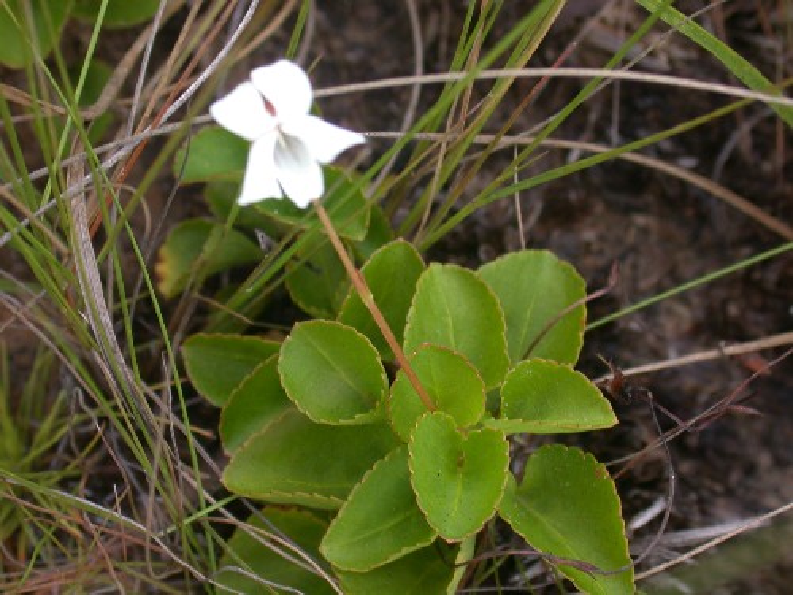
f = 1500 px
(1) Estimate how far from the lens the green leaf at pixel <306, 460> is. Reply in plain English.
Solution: 24.9 cm, roughly.
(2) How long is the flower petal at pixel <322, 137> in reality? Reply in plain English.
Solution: I'd put the flower petal at pixel <322, 137> at 1.2 cm.
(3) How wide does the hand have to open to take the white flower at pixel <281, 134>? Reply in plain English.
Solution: About 2.0 cm.
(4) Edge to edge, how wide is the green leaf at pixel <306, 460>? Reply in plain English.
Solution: It measures about 1.6 cm.
